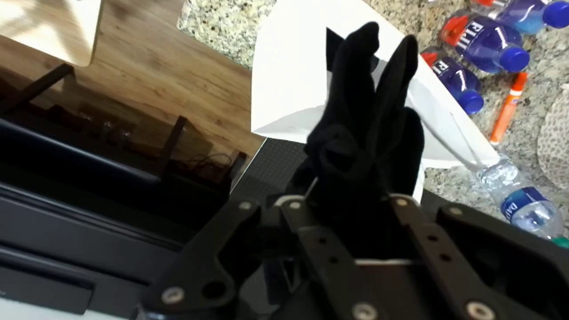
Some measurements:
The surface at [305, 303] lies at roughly 8.2 cm from the camera.
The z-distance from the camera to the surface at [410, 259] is 10.1 cm.
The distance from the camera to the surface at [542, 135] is 57.6 cm.
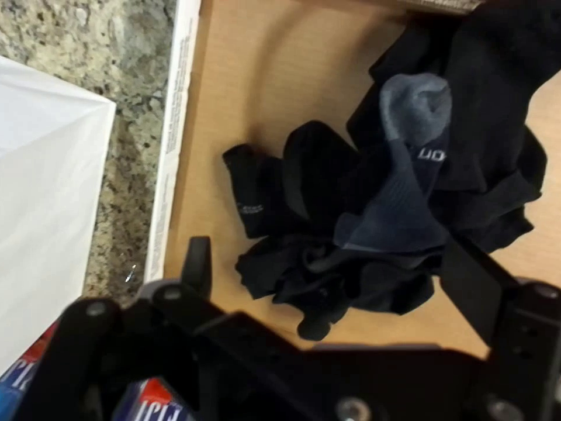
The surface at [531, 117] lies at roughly 33.8 cm from the camera.
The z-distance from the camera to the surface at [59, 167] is 31.7 cm.
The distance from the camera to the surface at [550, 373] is 8.3 cm.
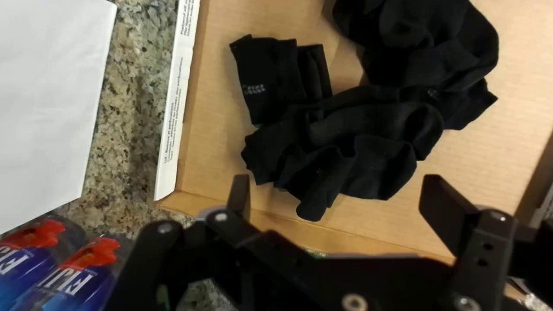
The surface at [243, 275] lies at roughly 9.7 cm from the camera.
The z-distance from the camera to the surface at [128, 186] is 38.3 cm.
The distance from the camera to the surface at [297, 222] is 36.6 cm.
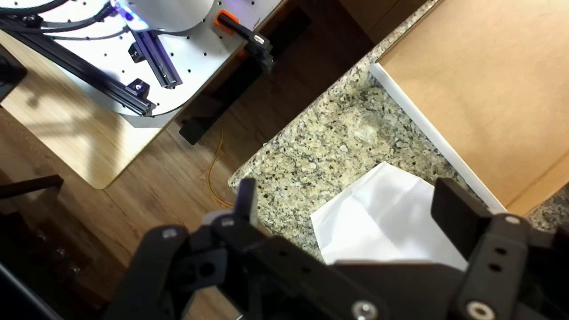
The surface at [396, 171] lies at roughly 43.6 cm from the camera.
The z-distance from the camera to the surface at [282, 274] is 8.3 cm.
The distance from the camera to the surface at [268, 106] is 134.3 cm.
